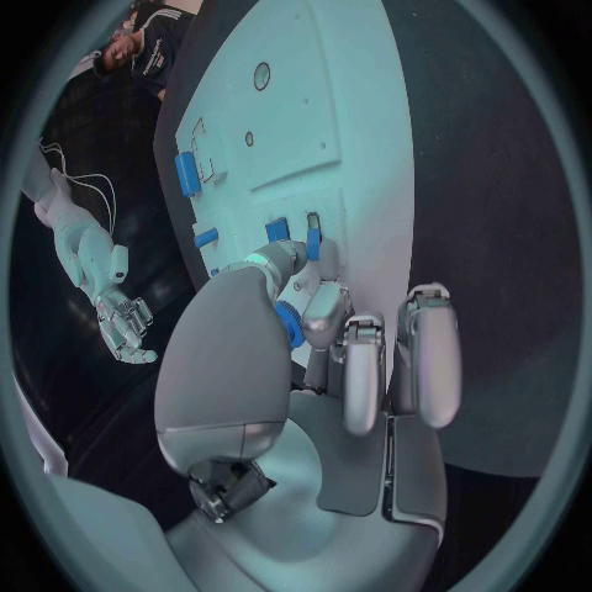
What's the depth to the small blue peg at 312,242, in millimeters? Measured from the camera, the small blue peg at 312,242 is 128 millimeters away.
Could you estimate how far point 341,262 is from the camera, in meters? In camera coordinates, point 341,262 has a depth of 0.135 meters.
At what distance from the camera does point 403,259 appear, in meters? The depth of point 403,259 is 0.103 meters.
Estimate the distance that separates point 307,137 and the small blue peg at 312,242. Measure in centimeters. The actual distance between point 307,137 and the small blue peg at 312,242 is close to 6.6 centimeters.
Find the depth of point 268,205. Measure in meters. Point 268,205 sits 0.154 meters from the camera.
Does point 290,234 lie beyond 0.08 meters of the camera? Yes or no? Yes.
